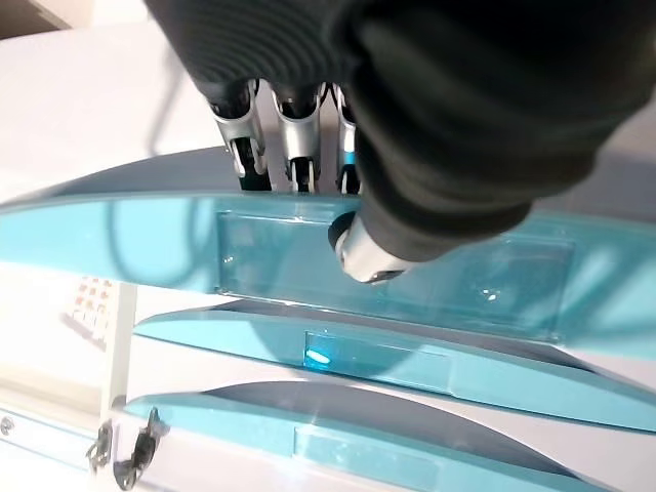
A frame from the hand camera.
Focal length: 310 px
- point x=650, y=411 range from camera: 16.8 centimetres
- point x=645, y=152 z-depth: 19.3 centimetres
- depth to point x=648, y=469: 18.5 centimetres
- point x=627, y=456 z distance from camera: 18.4 centimetres
